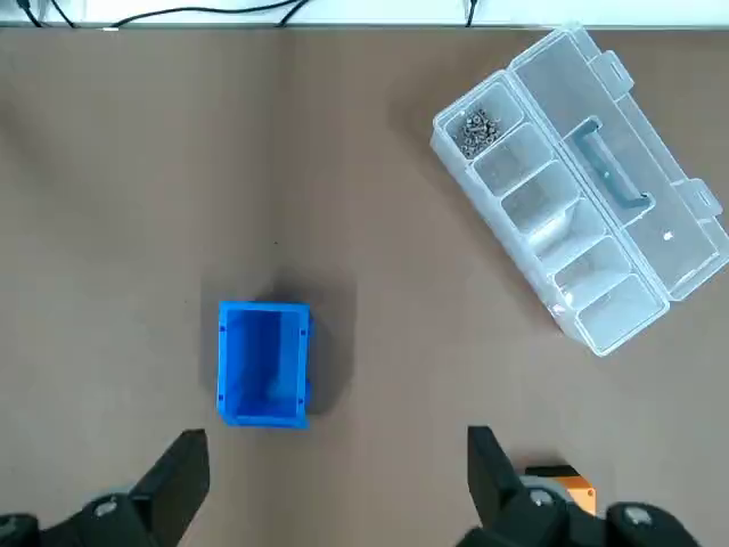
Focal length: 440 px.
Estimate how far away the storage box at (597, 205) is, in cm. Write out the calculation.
Actual size ≈ 34.7 cm
Edges: (502, 71), (669, 305)
Apparent size = √((669 − 502)² + (305 − 71)²) = 287 px
Depth = focal length × actual size ÷ apparent size = 440 × 34.7 ÷ 287 = 53.2 cm
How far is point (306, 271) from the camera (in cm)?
63.1
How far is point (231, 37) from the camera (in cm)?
61.5
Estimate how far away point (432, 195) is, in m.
0.623
